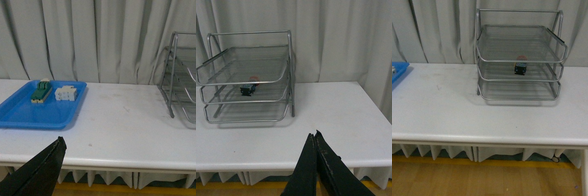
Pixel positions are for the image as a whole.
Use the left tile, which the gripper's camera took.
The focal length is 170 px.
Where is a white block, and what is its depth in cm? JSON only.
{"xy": [66, 93], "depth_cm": 64.4}
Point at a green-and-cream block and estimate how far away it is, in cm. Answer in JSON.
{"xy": [41, 91], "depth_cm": 64.8}
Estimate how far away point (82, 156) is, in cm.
42.5
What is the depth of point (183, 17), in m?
0.636
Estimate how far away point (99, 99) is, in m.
0.678
